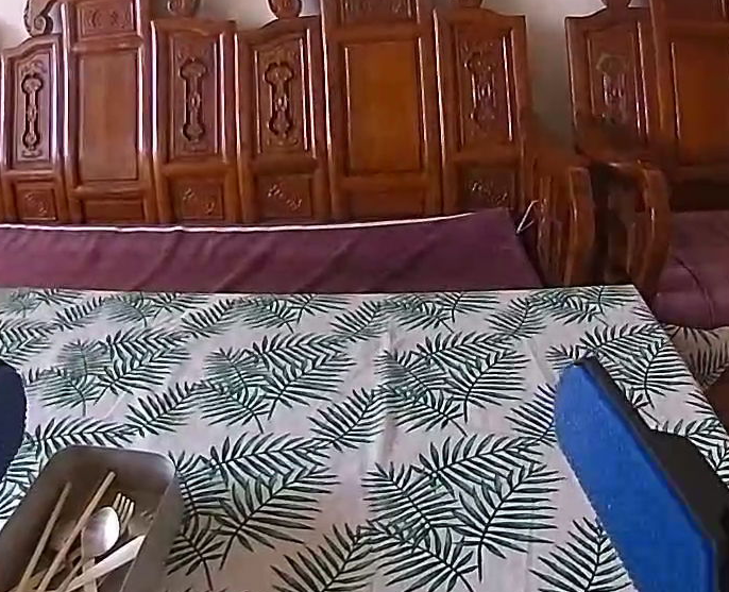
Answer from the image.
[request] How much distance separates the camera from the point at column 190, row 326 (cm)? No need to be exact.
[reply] 88 cm
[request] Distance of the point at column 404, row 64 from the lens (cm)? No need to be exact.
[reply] 147 cm
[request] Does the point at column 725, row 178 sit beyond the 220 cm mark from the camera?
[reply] no
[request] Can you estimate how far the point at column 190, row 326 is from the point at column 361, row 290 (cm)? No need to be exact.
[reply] 41 cm
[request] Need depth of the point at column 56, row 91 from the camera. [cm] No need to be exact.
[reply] 156 cm
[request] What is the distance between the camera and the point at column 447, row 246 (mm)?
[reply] 1360 mm
